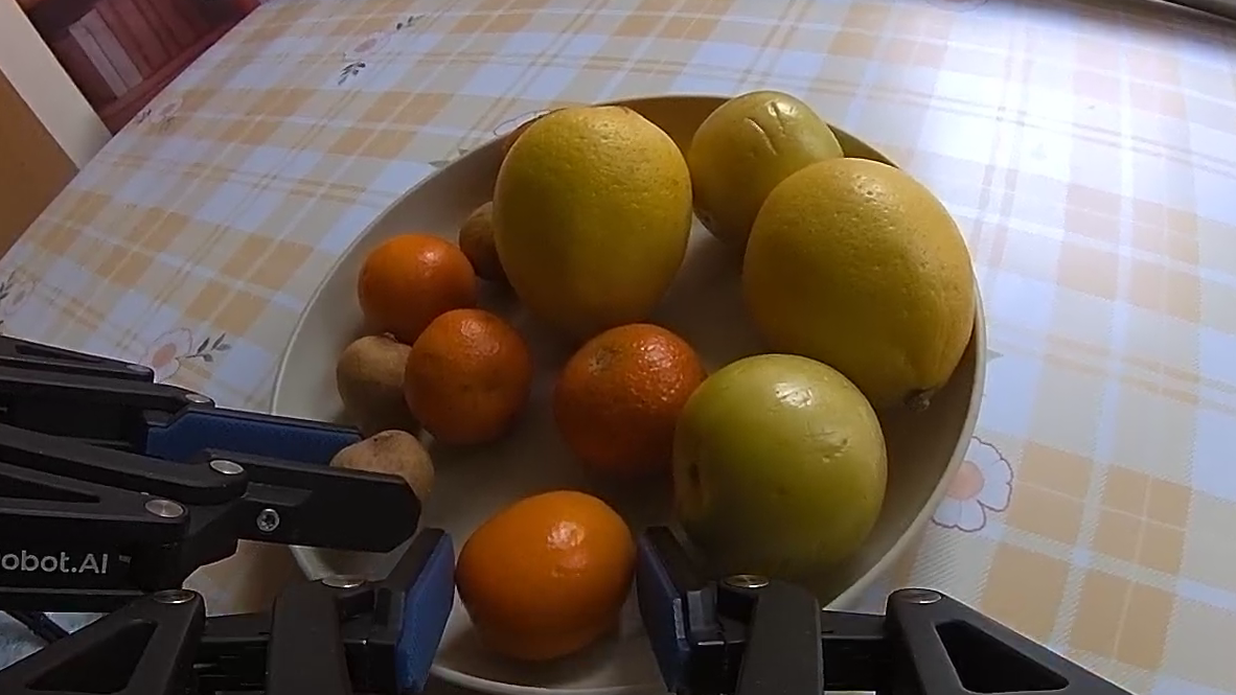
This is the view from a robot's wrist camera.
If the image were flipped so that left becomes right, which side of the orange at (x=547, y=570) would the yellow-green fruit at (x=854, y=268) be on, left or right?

left

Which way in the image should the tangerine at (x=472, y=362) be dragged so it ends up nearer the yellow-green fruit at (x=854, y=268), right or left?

right

